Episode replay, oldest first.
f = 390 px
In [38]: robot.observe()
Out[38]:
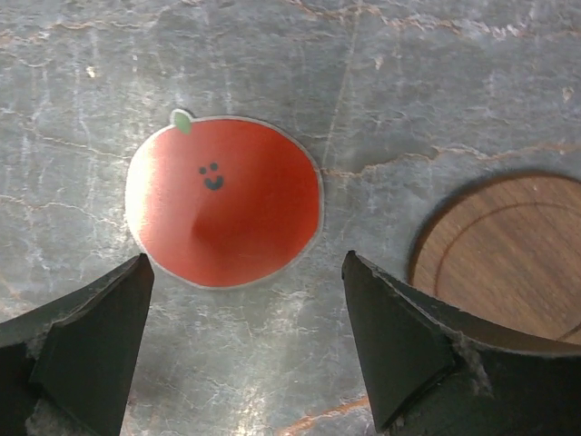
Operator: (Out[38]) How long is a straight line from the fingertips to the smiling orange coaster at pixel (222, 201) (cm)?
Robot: about 3.6cm
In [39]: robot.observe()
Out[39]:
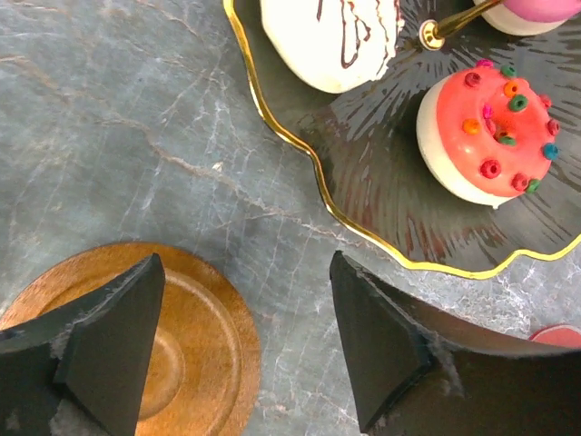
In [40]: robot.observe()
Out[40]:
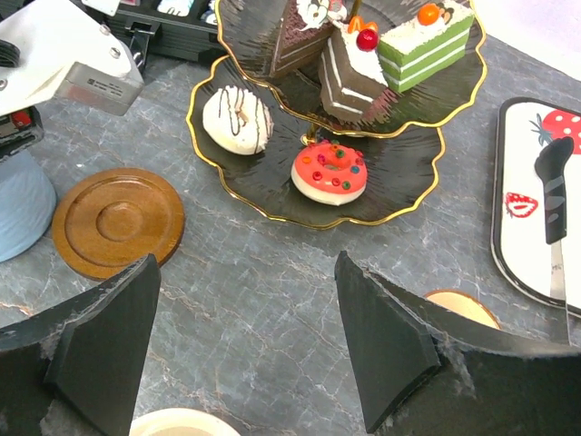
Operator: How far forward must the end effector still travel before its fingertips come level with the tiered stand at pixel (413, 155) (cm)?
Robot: about 20.6cm
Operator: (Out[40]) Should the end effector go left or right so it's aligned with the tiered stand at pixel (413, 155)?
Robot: right
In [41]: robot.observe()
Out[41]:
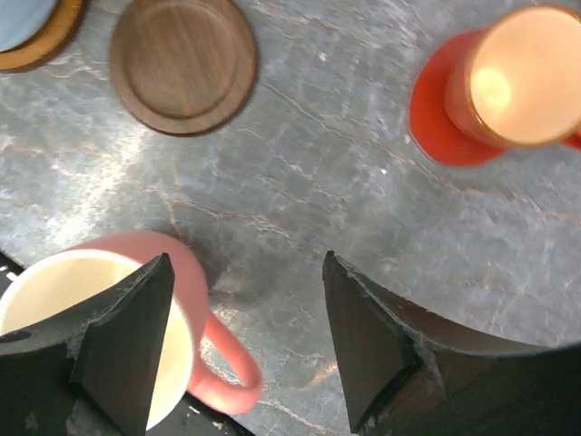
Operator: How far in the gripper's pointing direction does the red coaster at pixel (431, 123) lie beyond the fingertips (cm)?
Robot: about 11.5cm
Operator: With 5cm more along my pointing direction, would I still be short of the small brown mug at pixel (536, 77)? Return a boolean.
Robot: true
